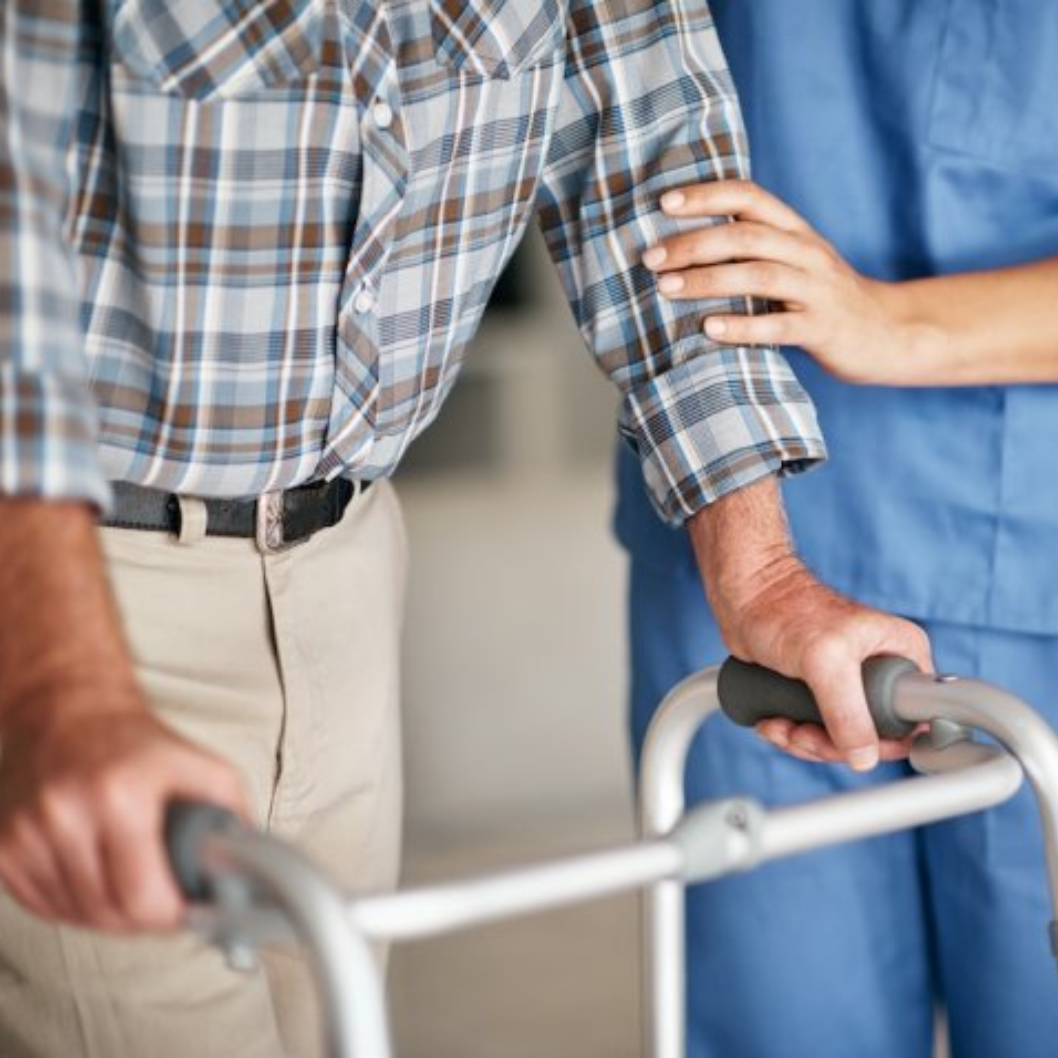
**In the real world, how wide is the shirt cuff seen at (720, 428) (m)?**
About 0.11 metres.

